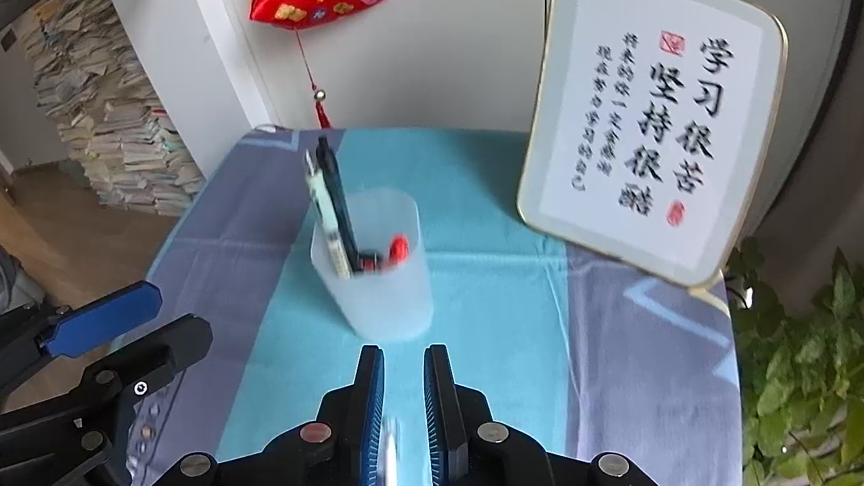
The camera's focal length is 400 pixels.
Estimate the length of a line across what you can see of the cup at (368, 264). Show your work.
Real span ≈ 11.4 cm
Edges: (357, 193), (382, 344)
Span in pixels = √((382 - 357)² + (344 - 193)²) = 153 px
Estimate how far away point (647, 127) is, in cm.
24.9
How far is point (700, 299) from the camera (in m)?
0.27
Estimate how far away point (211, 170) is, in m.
0.86
